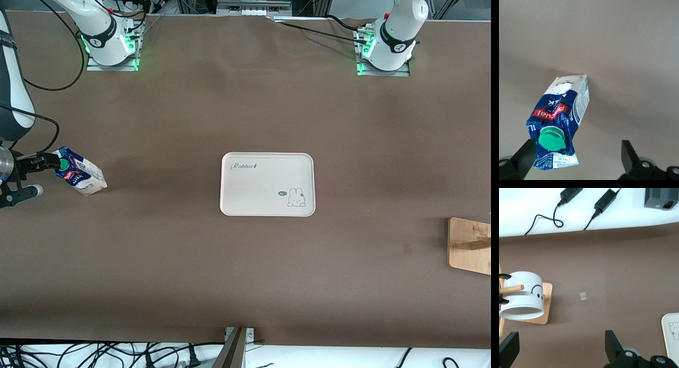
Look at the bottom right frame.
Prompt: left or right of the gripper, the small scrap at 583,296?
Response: Right

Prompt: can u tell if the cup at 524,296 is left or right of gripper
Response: Left

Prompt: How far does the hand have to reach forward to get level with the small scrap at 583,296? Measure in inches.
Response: 16.3 inches

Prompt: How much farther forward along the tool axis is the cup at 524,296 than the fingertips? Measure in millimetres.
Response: 132 millimetres

